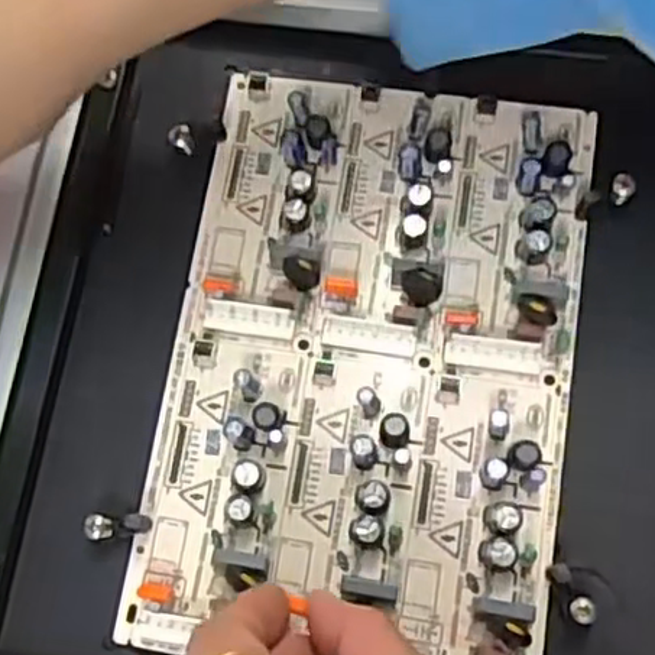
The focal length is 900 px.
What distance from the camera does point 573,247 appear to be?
31.9 cm

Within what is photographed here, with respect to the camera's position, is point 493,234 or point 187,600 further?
point 493,234

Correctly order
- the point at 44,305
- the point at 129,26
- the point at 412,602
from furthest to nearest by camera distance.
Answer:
the point at 44,305 > the point at 412,602 > the point at 129,26

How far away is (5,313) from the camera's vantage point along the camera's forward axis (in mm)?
314

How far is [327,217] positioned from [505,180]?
65 millimetres

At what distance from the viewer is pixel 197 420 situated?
309 millimetres

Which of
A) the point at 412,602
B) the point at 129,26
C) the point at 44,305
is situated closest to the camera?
the point at 129,26

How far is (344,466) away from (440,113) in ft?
0.446

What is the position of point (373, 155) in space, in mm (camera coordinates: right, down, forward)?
(17, -63, 334)

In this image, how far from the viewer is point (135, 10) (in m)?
0.251

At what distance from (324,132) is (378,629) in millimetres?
174

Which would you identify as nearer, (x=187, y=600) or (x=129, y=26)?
(x=129, y=26)

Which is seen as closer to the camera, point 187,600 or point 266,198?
point 187,600

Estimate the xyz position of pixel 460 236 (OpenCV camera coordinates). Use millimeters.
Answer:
(47, -32, 323)

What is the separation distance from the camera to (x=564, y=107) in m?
0.334

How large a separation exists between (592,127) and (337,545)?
175mm

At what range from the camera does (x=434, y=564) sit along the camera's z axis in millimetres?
292

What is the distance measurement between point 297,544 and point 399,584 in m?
0.036

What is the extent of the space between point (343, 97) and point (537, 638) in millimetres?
203

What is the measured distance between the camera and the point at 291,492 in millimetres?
300

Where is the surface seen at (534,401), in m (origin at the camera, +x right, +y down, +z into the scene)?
(0.070, 0.025, 0.305)

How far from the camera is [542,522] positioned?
29.3 centimetres

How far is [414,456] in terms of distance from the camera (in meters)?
0.302
